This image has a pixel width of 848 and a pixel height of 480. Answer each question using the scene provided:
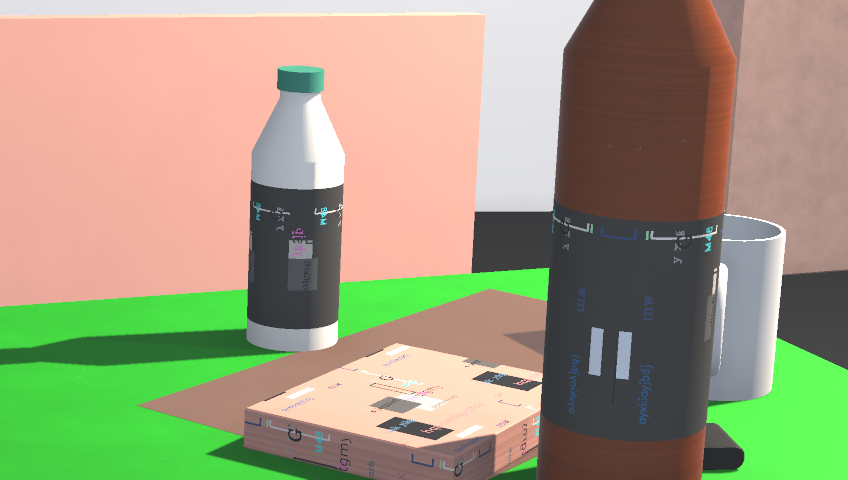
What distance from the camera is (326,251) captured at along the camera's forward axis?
1.262 metres

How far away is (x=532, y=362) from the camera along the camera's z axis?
4.168ft

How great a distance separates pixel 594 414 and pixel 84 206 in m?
0.736

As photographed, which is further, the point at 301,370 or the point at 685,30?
the point at 301,370

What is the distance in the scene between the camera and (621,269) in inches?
38.69

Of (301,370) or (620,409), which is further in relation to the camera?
(301,370)

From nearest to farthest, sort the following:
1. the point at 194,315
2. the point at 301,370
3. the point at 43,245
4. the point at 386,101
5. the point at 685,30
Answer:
the point at 685,30, the point at 301,370, the point at 194,315, the point at 43,245, the point at 386,101

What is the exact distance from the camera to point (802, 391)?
48.72 inches

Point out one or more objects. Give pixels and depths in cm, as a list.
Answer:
- box (404, 417): 107.4 cm

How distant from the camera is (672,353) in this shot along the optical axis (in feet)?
3.265

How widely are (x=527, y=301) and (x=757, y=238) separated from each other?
223mm

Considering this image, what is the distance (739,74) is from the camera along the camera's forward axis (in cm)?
428.7

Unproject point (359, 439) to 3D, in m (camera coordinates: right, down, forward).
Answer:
(-0.034, 0.106, 1.043)

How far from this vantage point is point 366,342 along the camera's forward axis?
1297 mm

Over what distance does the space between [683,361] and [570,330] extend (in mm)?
59

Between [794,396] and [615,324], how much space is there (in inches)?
10.94

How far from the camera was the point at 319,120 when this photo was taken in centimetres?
125.1

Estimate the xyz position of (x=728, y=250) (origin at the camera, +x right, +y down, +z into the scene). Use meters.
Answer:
(0.184, 0.006, 1.187)
